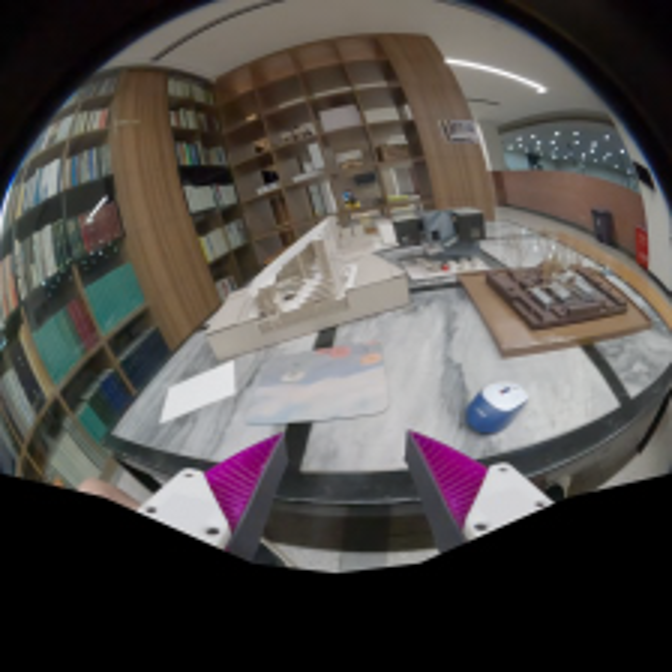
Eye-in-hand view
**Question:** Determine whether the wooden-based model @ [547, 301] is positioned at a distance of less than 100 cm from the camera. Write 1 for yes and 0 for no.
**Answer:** 1

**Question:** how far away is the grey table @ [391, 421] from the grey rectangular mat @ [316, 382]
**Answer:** Estimated: 17.6 cm.

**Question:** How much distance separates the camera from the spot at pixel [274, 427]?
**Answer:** 41.1 cm from the camera.

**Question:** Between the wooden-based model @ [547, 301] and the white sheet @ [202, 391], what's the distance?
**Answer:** Close to 82.3 cm.

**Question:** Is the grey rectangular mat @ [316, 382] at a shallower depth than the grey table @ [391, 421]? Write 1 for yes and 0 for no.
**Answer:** 0

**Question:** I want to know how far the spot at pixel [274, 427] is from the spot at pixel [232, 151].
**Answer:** Around 357.1 cm.

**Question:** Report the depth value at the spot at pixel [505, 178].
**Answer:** Depth: 485.9 cm.

